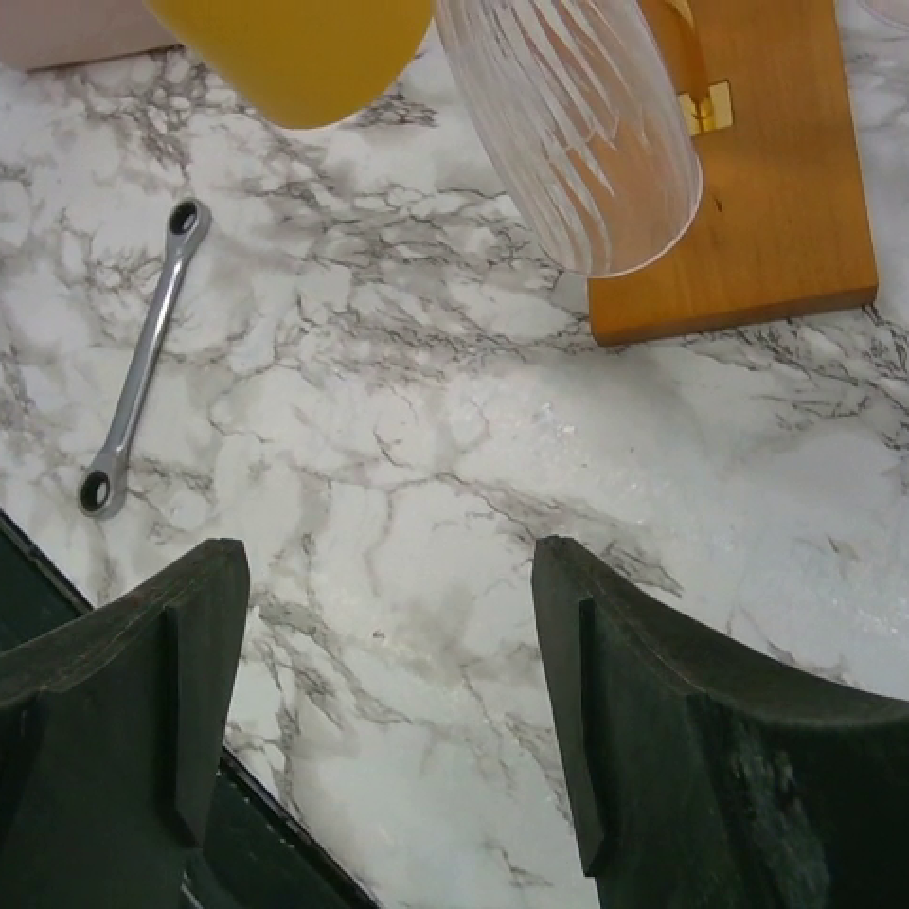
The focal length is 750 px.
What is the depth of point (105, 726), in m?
0.083
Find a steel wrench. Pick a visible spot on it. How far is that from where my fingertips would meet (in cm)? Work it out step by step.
Where the fingertips would meet: pixel (389, 557), depth ≈ 14.9 cm
Steel wrench: pixel (105, 481), depth ≈ 50.8 cm
Ahead = object depth - fingertip depth = 50.8 - 14.9 = 35.9 cm
Right of the fingertips ≈ -21.0 cm
Down from the fingertips ≈ -0.4 cm
Distance = √(ahead² + right² + down²) = √(35.9² + (-21.0)² + (-0.4)²) = 41.6 cm
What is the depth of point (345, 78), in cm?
23.0
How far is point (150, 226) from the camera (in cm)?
55.2
